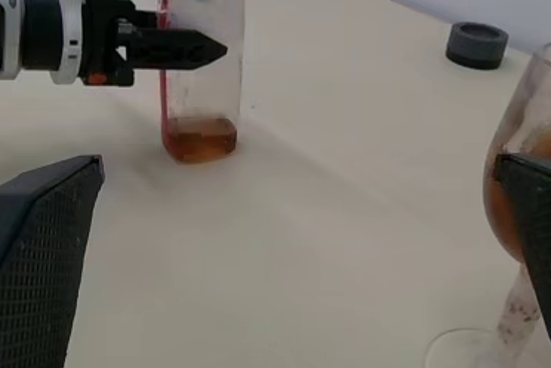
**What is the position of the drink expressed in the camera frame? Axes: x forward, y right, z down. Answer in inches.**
(16.6, -1.4, 0.6)

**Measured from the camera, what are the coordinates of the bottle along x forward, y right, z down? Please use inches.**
(16.1, -1.1, -0.6)

